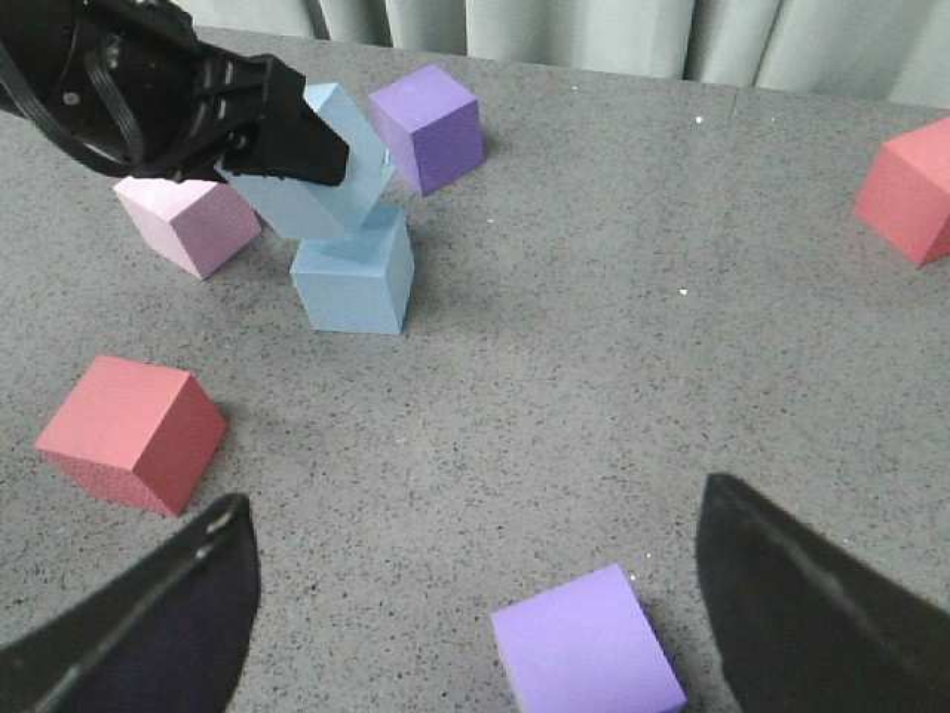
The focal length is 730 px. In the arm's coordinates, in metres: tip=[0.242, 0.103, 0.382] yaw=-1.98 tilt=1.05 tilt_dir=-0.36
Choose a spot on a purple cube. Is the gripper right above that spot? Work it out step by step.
Purple cube: pixel (426, 122)
Where the gripper would land: below the image
Error right in the image ≈ -0.052 m
Error up in the image ≈ 0.402 m
Image right, in the arm's axes = (cos(yaw), sin(yaw)) = (cos(-1.98), sin(-1.98)) = (-0.398, -0.917)
Image up, in the arm's axes = (-sin(yaw), cos(yaw)) = (0.917, -0.398)
Move = error right * image right + error up * image up = -0.052 * (-0.398, -0.917) + 0.402 * (0.917, -0.398) = (0.389, -0.112) m
Target = tip + move = (0.242, 0.103) + (0.389, -0.112) = (0.631, -0.009) m
Length of the move = sqrt(0.389^2 + (-0.112)^2) = 0.405 m
Lined up (within 0.02 m)? 0.405 >= 0.02, so no
